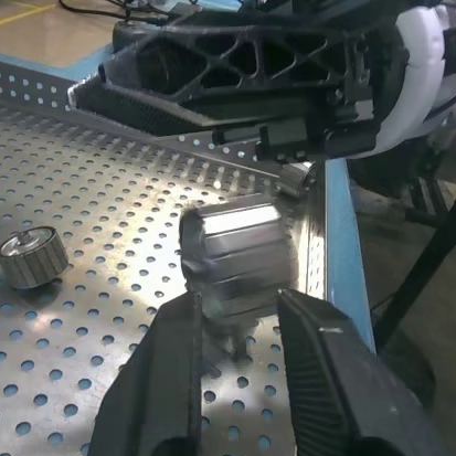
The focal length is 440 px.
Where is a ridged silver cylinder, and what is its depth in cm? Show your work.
Position in the image: (32, 258)
Opposite edges: (3, 270), (63, 245)
Apparent size = √((63 − 3)² + (270 − 245)²) = 65 px
Physical size ≈ 3.3 cm
Distance = focal length × physical size ÷ apparent size = 440 × 3.3 ÷ 65 = 22.3 cm
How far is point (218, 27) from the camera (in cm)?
11.1
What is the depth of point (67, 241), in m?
0.28
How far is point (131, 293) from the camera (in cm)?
24.9
